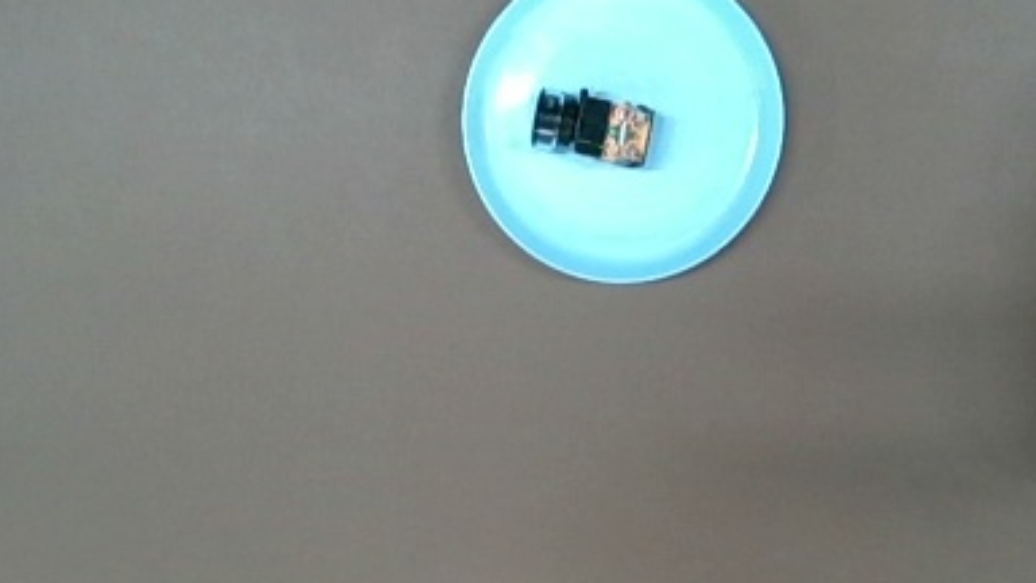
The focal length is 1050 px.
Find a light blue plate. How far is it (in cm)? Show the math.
Position in the image: (638, 31)
Endpoints: (462, 120), (783, 120)
Size in pixels = 783 − 462 = 321 px
Actual size ≈ 18.6 cm
Distance = focal length × actual size ÷ size in pixels = 1050 × 18.6 ÷ 321 = 60.8 cm
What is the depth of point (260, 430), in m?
0.660
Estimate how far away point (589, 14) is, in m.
0.604
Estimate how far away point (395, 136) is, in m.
0.628
